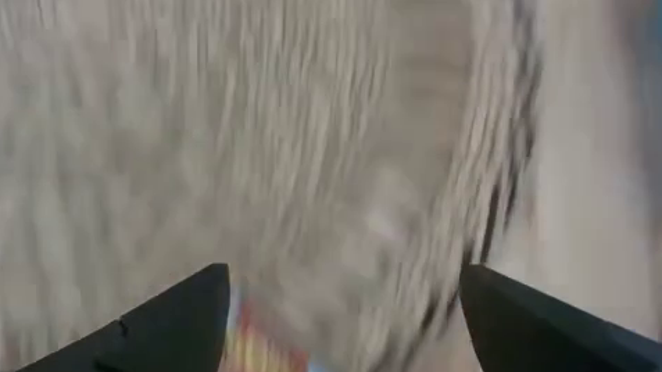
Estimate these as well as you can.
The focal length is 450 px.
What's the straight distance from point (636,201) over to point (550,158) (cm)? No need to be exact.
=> about 4 centimeters
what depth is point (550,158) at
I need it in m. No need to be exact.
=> about 0.21 meters
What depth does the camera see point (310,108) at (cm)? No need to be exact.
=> about 19 centimeters
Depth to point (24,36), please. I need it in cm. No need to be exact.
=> about 18 centimeters
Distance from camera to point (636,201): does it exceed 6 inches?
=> yes
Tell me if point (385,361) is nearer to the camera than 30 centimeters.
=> yes
